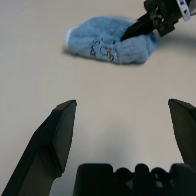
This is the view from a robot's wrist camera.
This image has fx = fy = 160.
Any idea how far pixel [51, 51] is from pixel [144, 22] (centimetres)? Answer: 19.8
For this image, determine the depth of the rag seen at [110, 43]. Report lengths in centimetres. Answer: 33.2
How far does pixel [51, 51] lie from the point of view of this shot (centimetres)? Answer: 34.5
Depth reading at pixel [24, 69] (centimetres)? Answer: 31.1
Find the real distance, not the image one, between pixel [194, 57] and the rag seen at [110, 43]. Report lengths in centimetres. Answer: 19.9
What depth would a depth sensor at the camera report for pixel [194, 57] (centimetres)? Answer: 35.7
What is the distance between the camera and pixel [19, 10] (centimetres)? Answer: 43.4
